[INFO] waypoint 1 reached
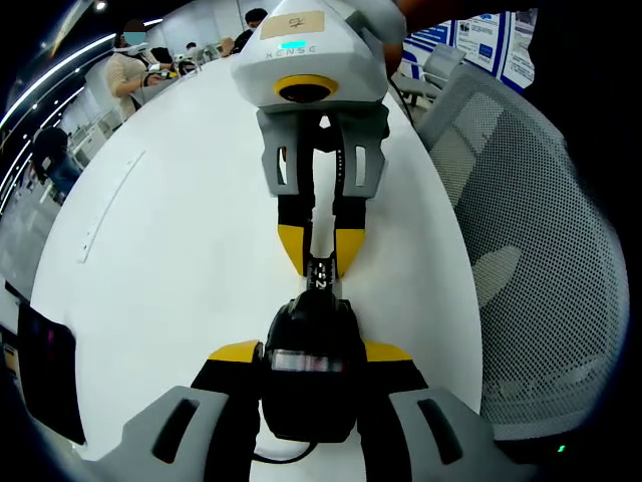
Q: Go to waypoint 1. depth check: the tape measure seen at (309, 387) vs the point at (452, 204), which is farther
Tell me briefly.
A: Probably the point at (452, 204).
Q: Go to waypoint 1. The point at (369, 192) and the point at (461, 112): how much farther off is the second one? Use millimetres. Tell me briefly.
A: About 71 mm.
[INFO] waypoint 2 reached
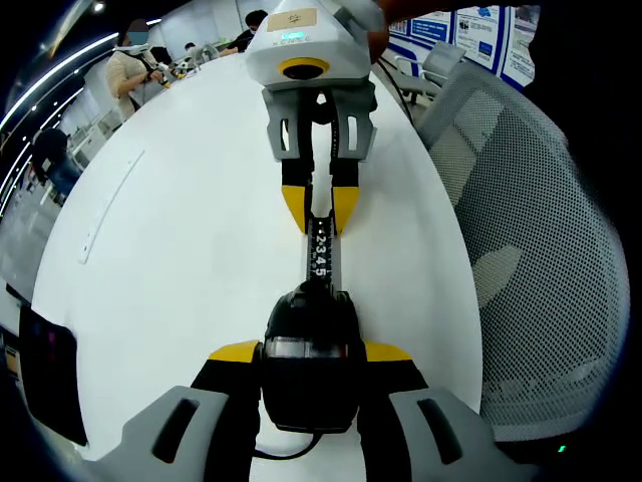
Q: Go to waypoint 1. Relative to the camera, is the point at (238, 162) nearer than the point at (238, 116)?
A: Yes.
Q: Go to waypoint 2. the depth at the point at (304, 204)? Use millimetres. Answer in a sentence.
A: That's 185 mm.
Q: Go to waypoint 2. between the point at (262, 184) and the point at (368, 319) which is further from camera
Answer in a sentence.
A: I think the point at (262, 184).
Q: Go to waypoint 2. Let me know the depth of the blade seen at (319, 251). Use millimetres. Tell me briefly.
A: Depth: 192 mm.
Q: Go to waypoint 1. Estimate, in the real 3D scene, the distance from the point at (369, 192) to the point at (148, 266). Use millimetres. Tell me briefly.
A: About 262 mm.
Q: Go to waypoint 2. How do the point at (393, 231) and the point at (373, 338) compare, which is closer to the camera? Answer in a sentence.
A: The point at (373, 338) is nearer the lens.
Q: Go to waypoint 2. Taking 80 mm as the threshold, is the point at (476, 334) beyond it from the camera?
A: Yes.
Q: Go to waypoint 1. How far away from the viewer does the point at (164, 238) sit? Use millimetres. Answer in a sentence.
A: It's about 223 mm away.
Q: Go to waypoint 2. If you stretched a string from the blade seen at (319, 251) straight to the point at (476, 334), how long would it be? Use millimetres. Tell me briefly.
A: Looks like 177 mm.
